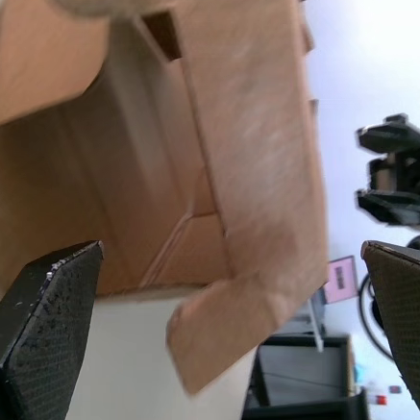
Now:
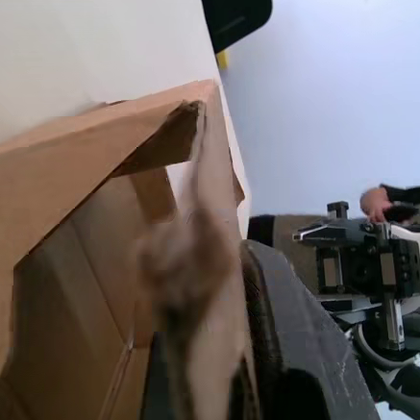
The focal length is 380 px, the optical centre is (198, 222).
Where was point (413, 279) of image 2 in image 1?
out of view
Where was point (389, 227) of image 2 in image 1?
out of view
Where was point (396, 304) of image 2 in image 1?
out of view
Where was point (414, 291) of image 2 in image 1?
out of view
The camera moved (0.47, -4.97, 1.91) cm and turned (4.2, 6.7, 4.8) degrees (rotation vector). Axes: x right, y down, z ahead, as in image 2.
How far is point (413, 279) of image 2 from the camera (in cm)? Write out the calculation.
Match in image 1: out of view, so can't triangulate
Depth ≈ 22.9 cm
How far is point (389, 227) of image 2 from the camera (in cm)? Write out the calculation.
Match in image 1: out of view, so can't triangulate
Depth ≈ 23.6 cm
